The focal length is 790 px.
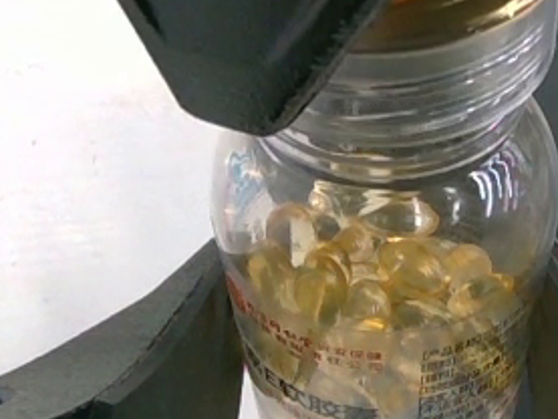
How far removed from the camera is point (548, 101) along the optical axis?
0.396m

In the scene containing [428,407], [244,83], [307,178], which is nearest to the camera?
[244,83]

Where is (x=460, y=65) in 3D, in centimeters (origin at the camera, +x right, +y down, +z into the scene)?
(1.9, -1.5, 8.2)

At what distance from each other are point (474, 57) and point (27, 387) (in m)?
0.056

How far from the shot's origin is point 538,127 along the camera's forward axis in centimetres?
10.7

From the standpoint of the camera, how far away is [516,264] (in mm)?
109

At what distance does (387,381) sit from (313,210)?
3.0 cm

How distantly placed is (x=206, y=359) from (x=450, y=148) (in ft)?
0.148

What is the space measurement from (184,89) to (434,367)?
5.5cm

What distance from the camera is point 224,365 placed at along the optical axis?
0.404ft

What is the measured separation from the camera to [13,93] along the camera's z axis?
356mm

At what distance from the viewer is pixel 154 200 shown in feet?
1.194

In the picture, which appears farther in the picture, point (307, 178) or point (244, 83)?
point (307, 178)

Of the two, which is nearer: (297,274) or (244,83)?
(244,83)

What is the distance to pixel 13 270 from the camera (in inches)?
13.88

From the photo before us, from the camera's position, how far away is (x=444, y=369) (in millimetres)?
113

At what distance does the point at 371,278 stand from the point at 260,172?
2.0 cm

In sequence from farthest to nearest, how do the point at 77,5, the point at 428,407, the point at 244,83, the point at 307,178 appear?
the point at 77,5, the point at 428,407, the point at 307,178, the point at 244,83

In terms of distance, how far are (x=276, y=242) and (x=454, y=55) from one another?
0.037 metres

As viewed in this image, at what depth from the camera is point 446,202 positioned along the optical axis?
9.9cm

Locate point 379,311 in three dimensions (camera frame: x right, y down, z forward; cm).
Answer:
(1.3, 1.3, 10.5)

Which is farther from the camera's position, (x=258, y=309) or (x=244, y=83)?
(x=258, y=309)

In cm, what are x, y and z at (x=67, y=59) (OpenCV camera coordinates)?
(-9.2, -6.6, 36.1)
